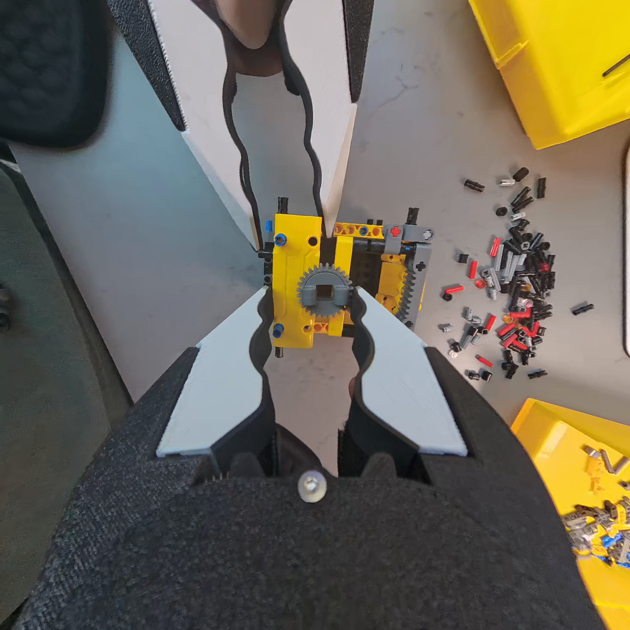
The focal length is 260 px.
Is the gear at (x=324, y=289) nearer the camera than point (x=162, y=391), or is it the reverse?
Point (x=162, y=391) is nearer.
Which is nearer to the camera, would you say: point (x=306, y=174) or point (x=124, y=431)?
Point (x=124, y=431) is closer.
What's the distance to point (x=512, y=165) from the camera position?
The depth is 221 millimetres.
Say the depth of point (x=516, y=266).
About 240 millimetres.
What is the depth value of point (x=359, y=80)?
It's roughly 115 millimetres from the lens.
Point (x=444, y=83) is how far from the camera?
Around 205 millimetres.
Determine the distance from point (x=444, y=83) to the gear at (x=324, y=289).
Roughly 204 millimetres.
